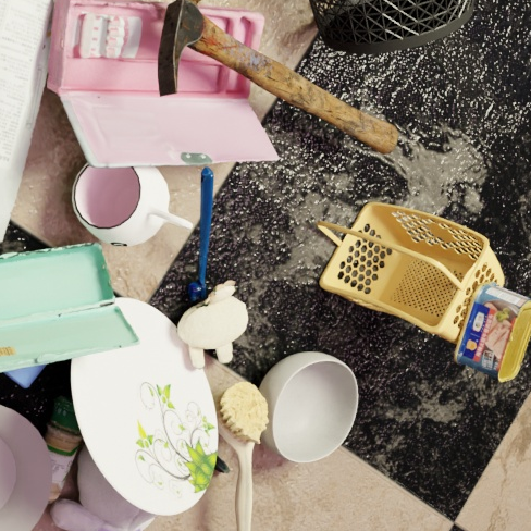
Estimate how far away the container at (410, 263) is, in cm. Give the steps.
Edge pixels: (316, 224), (477, 291)
Actual size ≈ 20.1 cm
Apparent size = sqrt((477 - 316)^2 + (291 - 224)^2) = 174 px
Focal length ≈ 1000 px
Depth = focal length * actual size / apparent size = 1000 * 20.1 / 174 = 115.5 cm
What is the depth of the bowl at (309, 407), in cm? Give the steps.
Edge pixels: (309, 352), (309, 462)
Actual size ≈ 13.3 cm
Apparent size = 462 - 352 = 110 px
Depth = focal length * actual size / apparent size = 1000 * 13.3 / 110 = 120.9 cm
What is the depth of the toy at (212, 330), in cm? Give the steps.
Edge pixels: (200, 301), (227, 363)
Actual size ≈ 7.4 cm
Apparent size = sqrt((227 - 200)^2 + (363 - 301)^2) = 68 px
Depth = focal length * actual size / apparent size = 1000 * 7.4 / 68 = 108.8 cm
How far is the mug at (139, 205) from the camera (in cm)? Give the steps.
Edge pixels: (77, 219), (192, 223)
Actual size ≈ 11.3 cm
Apparent size = sqrt((192 - 77)^2 + (223 - 219)^2) = 115 px
Depth = focal length * actual size / apparent size = 1000 * 11.3 / 115 = 98.3 cm
